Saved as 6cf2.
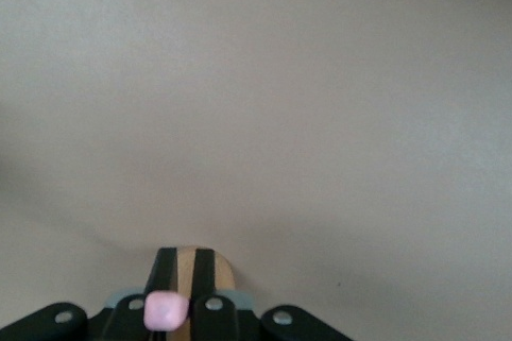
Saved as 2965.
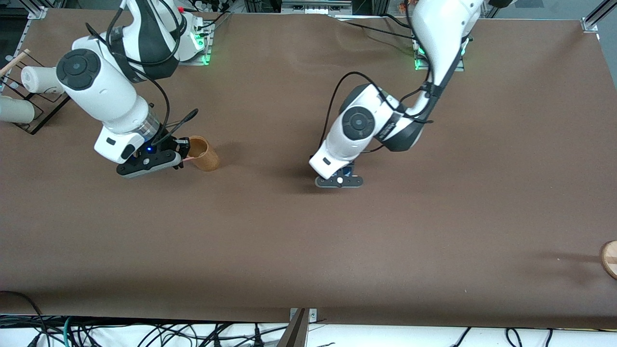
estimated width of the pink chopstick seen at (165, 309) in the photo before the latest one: 13 millimetres
